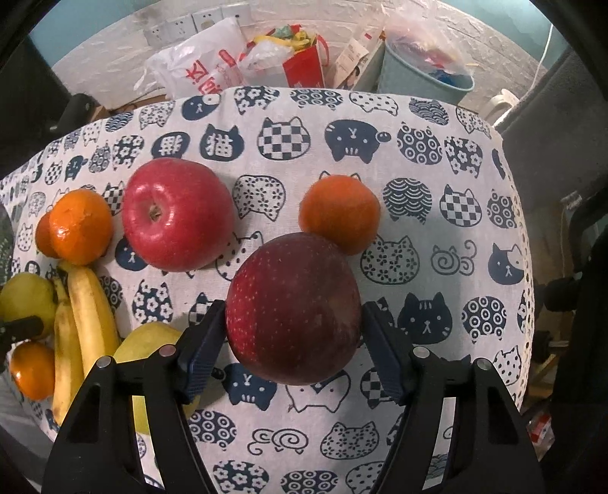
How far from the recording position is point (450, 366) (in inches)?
2.51

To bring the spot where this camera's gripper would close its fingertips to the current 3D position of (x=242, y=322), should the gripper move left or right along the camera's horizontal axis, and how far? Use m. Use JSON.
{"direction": "left", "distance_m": 0.021}

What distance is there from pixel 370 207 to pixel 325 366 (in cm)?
7.8

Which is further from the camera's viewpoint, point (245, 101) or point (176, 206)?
point (245, 101)

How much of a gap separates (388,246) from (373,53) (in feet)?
1.758

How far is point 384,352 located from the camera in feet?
0.253

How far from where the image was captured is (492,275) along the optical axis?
5.14 inches

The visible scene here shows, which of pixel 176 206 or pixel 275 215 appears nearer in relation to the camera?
pixel 176 206

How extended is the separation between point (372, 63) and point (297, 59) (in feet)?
0.666

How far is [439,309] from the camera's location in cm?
13.5

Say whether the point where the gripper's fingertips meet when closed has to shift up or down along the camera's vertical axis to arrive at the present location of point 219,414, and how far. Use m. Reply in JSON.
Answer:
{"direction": "down", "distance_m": 0.081}

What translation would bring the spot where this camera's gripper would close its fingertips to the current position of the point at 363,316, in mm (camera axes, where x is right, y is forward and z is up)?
(31, -27, 4)

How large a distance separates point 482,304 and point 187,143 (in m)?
0.263

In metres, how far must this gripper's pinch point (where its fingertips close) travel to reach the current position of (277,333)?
0.049

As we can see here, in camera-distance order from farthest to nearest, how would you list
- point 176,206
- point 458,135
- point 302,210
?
1. point 458,135
2. point 302,210
3. point 176,206

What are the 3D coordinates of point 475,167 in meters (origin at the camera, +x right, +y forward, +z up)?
(0.155, 0.147, 0.067)

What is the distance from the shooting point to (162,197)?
10.6cm

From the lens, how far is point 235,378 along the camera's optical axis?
0.136 metres

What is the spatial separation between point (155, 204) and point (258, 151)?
0.290ft

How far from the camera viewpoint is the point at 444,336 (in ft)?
0.417

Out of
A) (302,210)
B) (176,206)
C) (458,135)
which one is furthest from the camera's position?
(458,135)

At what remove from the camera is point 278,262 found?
91 millimetres

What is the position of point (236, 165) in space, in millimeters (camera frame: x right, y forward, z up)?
(-43, 167, 61)

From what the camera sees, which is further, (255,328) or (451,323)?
(451,323)

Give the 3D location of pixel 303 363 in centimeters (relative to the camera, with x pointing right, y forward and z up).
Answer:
(0.4, 8.3, -4.6)

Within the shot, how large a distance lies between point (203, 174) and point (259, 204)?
52 mm

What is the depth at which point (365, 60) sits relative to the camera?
1.385 feet
